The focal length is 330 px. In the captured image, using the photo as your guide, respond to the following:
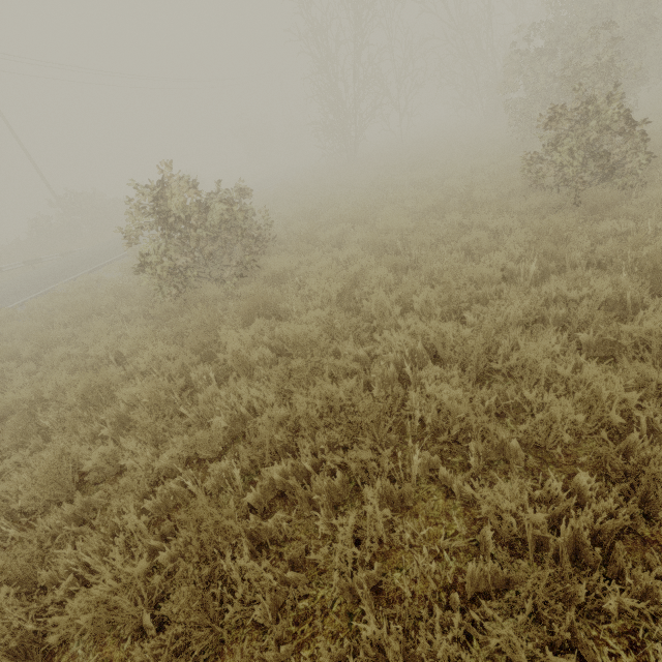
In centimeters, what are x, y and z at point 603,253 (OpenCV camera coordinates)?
(421, -119, 512)

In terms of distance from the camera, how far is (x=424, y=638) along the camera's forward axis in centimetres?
182

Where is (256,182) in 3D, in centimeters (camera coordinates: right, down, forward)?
(-695, -1376, 3069)

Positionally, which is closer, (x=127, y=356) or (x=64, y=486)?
(x=64, y=486)

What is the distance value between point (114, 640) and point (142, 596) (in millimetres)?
347

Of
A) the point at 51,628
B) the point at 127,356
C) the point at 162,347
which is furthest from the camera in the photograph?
the point at 127,356

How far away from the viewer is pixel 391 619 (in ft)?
7.30

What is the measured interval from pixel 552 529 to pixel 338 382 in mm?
2330

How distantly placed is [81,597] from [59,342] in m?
6.77

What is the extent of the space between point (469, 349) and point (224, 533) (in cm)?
301

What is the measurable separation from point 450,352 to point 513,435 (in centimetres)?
121

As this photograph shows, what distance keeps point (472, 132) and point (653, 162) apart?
18248 millimetres

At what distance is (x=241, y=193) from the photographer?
9180 mm

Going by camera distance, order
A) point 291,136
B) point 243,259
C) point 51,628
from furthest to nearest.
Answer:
1. point 291,136
2. point 243,259
3. point 51,628

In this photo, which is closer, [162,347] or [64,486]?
[64,486]

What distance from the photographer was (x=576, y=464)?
2.78 meters

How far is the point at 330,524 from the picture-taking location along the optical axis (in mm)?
2756

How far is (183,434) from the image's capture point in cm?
427

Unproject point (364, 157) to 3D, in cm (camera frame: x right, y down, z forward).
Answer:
(251, -1296, 2475)

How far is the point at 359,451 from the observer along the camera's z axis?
2.78 meters

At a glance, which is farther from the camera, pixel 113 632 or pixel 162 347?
pixel 162 347

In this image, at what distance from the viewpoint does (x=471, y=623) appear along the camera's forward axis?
211cm

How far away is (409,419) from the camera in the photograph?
11.9 ft
